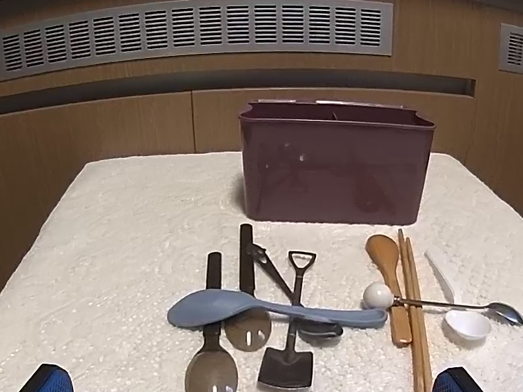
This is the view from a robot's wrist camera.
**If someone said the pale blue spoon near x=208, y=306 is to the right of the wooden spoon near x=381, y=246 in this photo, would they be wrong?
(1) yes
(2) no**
(1)

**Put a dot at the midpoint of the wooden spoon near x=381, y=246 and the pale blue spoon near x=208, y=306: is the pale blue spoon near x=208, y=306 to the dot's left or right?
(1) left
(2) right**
(1)

